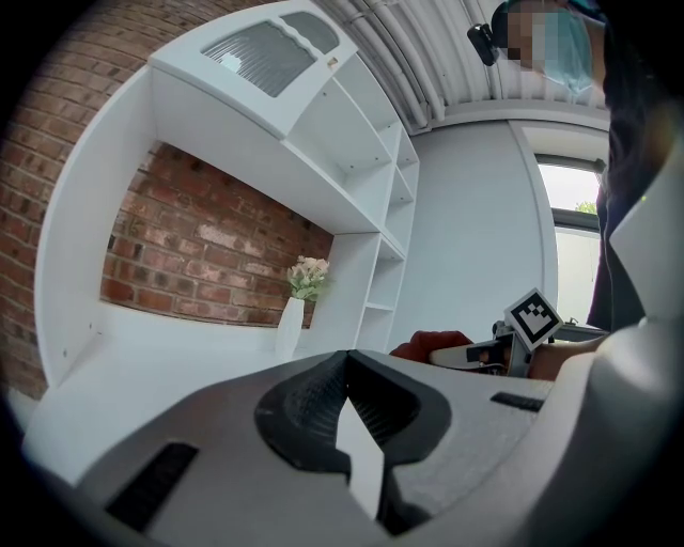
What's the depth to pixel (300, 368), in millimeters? 79mm
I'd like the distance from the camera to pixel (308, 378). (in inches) 2.7in
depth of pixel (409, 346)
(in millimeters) 233mm
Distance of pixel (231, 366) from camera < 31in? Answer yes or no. yes
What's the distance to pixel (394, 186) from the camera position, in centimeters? 72.8cm
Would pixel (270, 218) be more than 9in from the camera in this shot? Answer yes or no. yes
